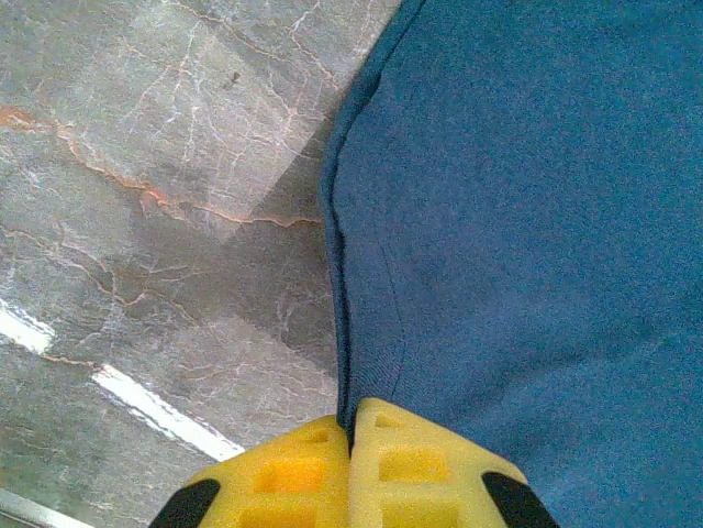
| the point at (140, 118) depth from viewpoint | 16.2 cm |
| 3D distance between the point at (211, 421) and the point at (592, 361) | 19.6 cm |
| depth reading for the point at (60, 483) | 17.2 cm |
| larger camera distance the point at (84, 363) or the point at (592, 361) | The point at (592, 361) |
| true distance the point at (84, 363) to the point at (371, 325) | 11.6 cm |
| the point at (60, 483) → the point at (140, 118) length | 14.8 cm |
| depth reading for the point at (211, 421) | 19.0 cm |
